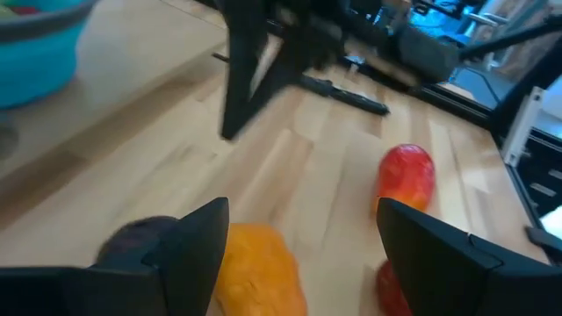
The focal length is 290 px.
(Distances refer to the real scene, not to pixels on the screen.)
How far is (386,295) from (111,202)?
0.781 ft

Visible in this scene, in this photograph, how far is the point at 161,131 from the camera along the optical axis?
311mm

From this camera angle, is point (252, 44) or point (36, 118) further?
point (36, 118)

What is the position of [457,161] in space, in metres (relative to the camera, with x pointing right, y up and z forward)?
(0.278, -0.001, 0.452)

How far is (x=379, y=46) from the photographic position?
142 millimetres

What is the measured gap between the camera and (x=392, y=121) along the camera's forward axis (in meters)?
0.48

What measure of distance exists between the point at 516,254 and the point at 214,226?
7.7 cm

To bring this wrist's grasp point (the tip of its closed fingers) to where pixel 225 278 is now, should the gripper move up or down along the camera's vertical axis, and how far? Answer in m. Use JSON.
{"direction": "down", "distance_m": 0.054}

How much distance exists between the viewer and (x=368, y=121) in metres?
0.46

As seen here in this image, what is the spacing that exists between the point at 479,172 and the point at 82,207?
520 millimetres

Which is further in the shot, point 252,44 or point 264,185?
point 264,185

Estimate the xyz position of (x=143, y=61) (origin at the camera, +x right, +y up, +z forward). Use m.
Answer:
(-0.156, 0.112, 0.316)

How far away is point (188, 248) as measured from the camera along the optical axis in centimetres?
6.8

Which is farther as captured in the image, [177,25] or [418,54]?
[177,25]

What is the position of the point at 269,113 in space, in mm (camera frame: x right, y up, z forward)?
(-19, 66, 395)

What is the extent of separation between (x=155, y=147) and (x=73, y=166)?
72mm

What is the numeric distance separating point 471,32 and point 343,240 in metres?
3.23

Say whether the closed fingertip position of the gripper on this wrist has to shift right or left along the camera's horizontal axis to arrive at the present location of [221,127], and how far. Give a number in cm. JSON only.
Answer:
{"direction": "left", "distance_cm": 4.6}

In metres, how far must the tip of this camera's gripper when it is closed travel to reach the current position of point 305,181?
0.21

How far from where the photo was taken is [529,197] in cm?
43.7

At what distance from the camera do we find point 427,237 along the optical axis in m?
0.08

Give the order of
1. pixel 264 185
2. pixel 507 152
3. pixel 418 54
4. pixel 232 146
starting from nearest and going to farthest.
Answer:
pixel 418 54, pixel 264 185, pixel 232 146, pixel 507 152

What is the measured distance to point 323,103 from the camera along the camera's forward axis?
0.46 m

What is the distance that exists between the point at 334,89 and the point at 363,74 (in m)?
0.15

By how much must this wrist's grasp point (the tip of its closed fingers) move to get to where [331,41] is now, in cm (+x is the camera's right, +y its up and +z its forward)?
(1.6, 8.2, 4.1)

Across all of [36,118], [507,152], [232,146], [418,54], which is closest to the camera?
[418,54]

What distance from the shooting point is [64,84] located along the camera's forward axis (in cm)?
24.7
